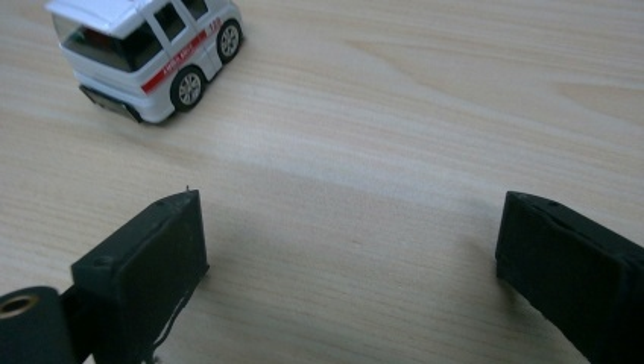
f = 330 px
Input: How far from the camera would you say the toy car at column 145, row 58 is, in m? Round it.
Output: 0.11
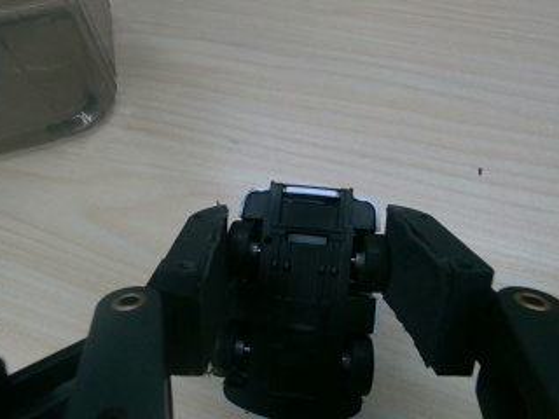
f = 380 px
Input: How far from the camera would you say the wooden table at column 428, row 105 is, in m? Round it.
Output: 0.20
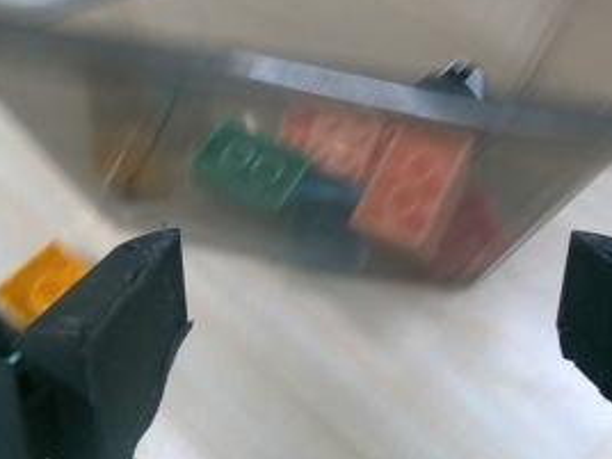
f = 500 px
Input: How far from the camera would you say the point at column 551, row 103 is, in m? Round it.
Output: 0.11
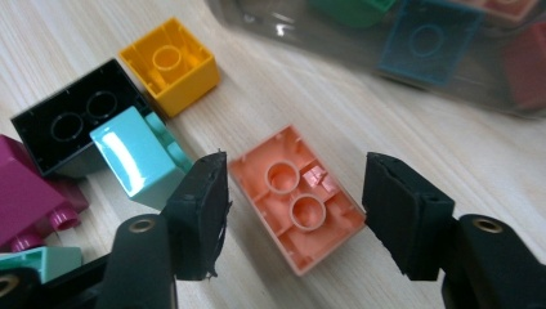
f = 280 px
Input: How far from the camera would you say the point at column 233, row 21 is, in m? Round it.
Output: 0.15
